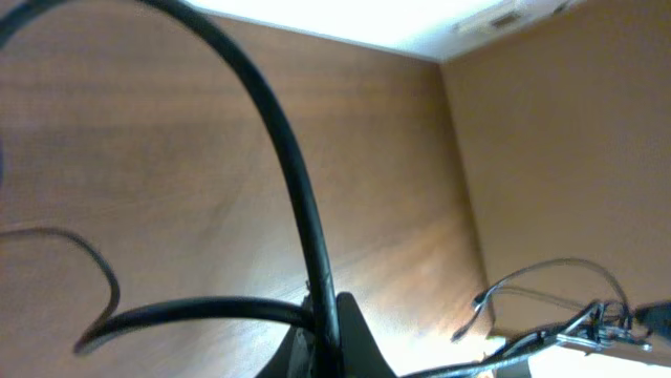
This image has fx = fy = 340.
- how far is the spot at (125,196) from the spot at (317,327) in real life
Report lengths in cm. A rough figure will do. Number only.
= 35
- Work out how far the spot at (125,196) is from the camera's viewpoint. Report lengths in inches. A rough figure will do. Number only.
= 14
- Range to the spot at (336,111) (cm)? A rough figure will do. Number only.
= 61
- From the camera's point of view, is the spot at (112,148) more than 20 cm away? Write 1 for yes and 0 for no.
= 1
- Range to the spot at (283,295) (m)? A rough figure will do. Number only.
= 0.47
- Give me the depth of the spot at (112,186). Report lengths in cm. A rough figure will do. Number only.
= 34
